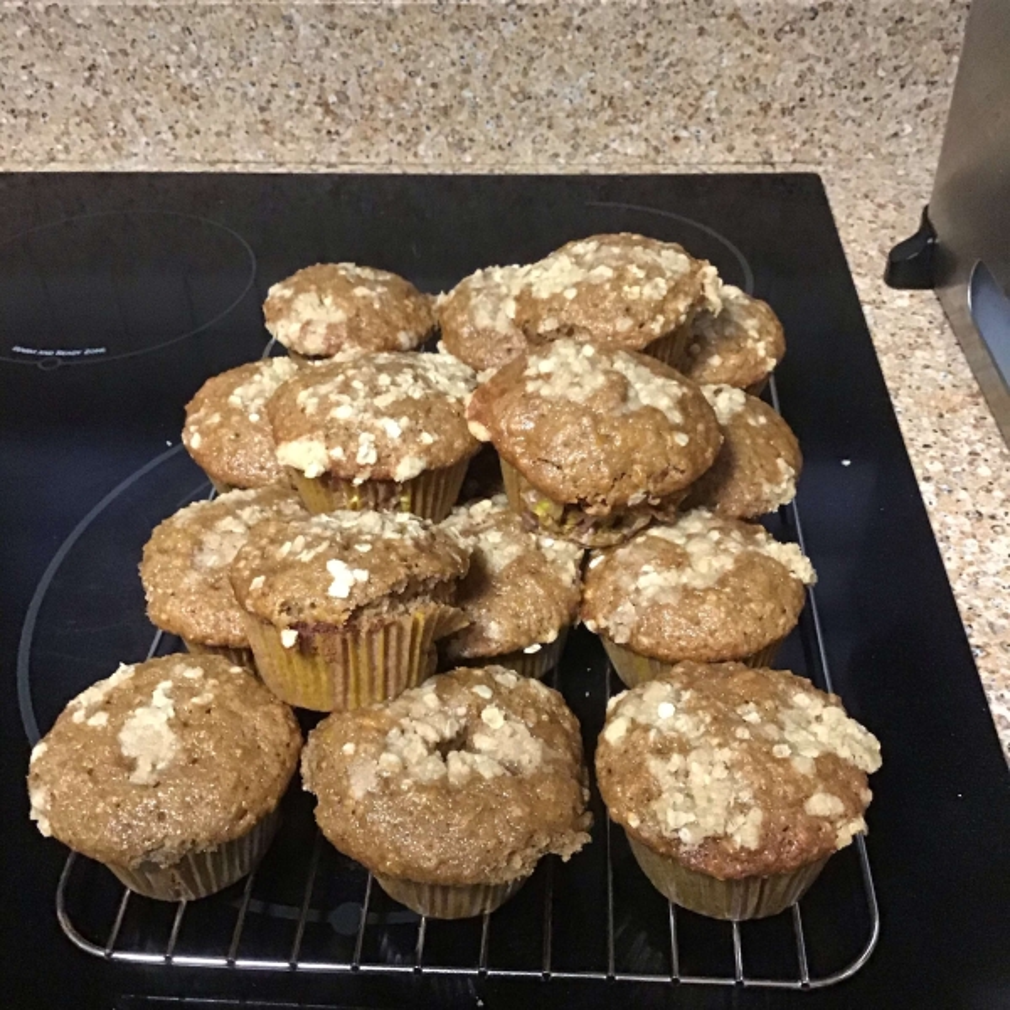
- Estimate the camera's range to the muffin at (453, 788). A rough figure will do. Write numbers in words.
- forty-eight centimetres
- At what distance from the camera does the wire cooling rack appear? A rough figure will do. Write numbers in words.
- forty-eight centimetres
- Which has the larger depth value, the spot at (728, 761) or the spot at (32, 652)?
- the spot at (32, 652)
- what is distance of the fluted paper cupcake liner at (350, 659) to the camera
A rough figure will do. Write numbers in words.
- forty-nine centimetres
